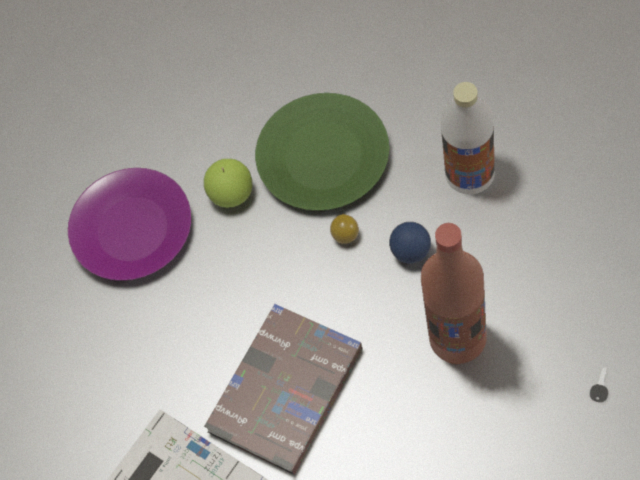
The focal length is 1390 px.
spatial distance the surface at (264, 477) to the ball at (344, 229): 1 foot
the ball at (344, 229) z distance from camera: 6 feet
estimated depth of the surface at (480, 271): 5 feet
the surface at (107, 230) camera distance: 6 feet
the surface at (21, 353) depth (from camera): 6 feet
